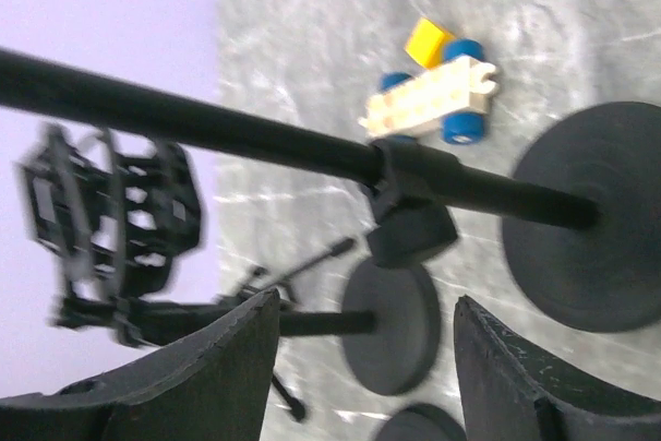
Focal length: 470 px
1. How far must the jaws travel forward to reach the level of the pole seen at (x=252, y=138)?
0.9 in.
